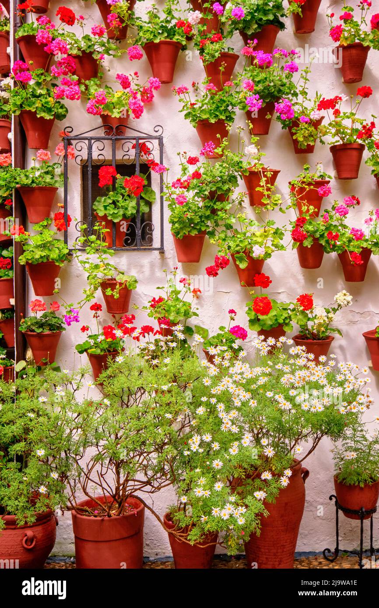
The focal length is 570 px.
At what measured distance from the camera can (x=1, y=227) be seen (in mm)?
3922

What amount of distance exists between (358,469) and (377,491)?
0.18 m

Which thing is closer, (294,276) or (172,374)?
(172,374)

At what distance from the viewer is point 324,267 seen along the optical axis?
12.7 feet

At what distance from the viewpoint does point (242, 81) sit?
3.77 m

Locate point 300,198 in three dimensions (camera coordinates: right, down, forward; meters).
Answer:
(0.73, -0.70, 3.76)

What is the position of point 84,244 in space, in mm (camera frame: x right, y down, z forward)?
(-723, -412, 3932)

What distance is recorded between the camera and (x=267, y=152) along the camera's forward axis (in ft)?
12.6

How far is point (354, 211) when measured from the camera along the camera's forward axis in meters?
3.85

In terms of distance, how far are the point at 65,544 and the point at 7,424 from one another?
1.13 m

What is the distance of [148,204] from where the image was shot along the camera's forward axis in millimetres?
3904

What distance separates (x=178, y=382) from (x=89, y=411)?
52 centimetres

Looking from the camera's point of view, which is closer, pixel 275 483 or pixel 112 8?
pixel 275 483

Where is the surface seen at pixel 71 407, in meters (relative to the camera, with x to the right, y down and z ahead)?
(-0.64, 0.57, 3.10)

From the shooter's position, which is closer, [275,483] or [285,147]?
[275,483]

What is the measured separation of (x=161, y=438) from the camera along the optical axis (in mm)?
2947

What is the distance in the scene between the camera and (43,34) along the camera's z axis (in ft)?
11.8

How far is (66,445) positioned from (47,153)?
6.14ft

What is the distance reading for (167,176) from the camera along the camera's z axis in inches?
151

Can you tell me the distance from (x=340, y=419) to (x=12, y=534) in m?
1.91

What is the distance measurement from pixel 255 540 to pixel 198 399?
0.89 metres
